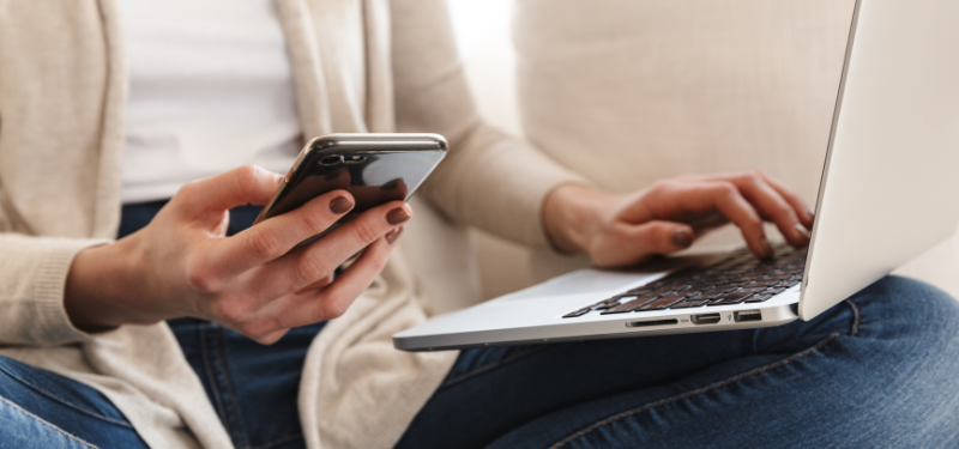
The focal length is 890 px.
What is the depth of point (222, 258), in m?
0.442
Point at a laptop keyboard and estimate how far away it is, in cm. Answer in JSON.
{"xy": [710, 285], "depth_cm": 51.0}
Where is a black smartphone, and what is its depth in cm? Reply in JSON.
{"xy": [357, 170], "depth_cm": 41.9}
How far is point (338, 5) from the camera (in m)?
0.720
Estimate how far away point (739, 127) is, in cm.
72.0
